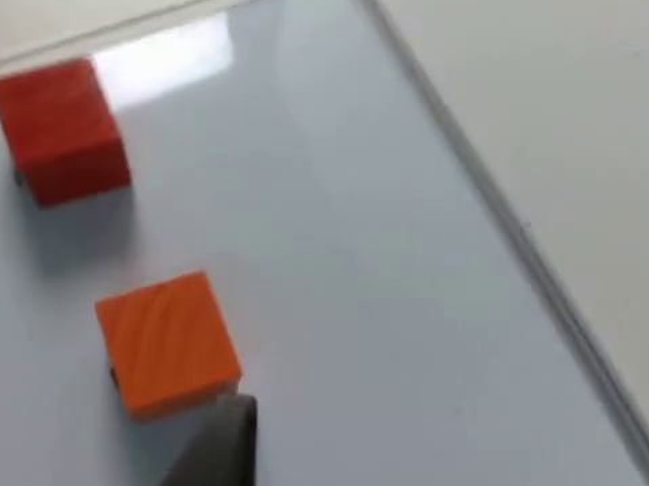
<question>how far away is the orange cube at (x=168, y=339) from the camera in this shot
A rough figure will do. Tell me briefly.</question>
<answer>About 345 mm.</answer>
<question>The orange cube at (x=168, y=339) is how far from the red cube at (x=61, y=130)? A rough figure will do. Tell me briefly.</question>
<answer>Somewhere around 111 mm.</answer>
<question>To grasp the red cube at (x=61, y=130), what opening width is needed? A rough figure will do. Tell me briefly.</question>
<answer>I'd estimate 48 mm.</answer>
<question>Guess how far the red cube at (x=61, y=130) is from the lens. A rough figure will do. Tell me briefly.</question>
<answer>Approximately 379 mm.</answer>
